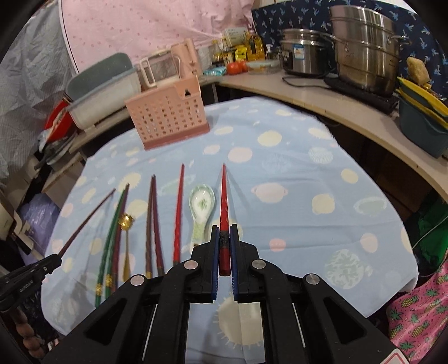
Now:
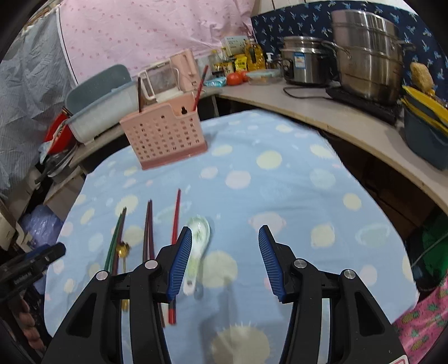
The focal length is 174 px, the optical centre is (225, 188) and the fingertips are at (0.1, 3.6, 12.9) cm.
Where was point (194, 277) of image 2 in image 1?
[200, 239]
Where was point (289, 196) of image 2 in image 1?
[289, 169]
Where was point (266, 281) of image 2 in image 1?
[271, 243]
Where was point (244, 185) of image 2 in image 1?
[246, 160]
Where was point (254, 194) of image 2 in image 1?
[256, 167]
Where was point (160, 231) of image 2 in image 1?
[164, 202]
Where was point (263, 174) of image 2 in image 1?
[264, 150]
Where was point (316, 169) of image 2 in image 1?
[314, 147]
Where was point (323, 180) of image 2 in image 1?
[321, 156]
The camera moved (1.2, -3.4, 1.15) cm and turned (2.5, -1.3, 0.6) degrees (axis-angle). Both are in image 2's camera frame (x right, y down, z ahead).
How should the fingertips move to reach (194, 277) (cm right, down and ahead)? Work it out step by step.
Match in image 1: (200, 239)
Lens distortion: too large to triangulate
Depth by eye ≈ 19.4 cm
Right of the camera ≈ -3.9 cm
Down from the camera ≈ 11.0 cm
From the fingertips = (right, down, depth) − fingertips = (-3.9, 11.0, 19.4) − (0.1, 3.6, 12.9) = (-4.0, 7.4, 6.5) cm
Is that point where the fingertips would close? no
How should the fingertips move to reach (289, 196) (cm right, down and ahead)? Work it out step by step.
Match in image 1: (289, 169)
Lens distortion: too large to triangulate
Depth by eye ≈ 26.4 cm
Right of the camera ≈ 10.1 cm
Down from the camera ≈ 1.3 cm
From the fingertips = (right, down, depth) − fingertips = (10.1, 1.3, 26.4) − (0.1, 3.6, 12.9) = (10.0, -2.3, 13.5) cm
Is that point where the fingertips would close? no
